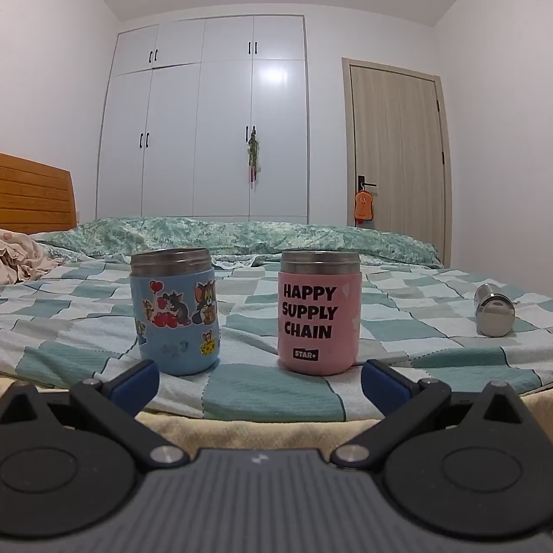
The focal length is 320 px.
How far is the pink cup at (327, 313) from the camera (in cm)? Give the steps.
Physical size ≈ 7.8 cm
Edge pixels: (278, 312), (360, 314)
Apparent size = √((360 - 278)² + (314 - 312)²) = 82 px
Distance from the camera = focal length · physical size / apparent size = 320 · 7.8 / 82 = 30.4 cm
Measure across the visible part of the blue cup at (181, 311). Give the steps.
Physical size ≈ 7.9 cm
Edge pixels: (134, 315), (216, 309)
Apparent size = √((216 - 134)² + (315 - 309)²) = 82 px
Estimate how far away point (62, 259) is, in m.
1.001
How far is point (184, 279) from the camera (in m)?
0.272
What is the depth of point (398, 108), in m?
2.209
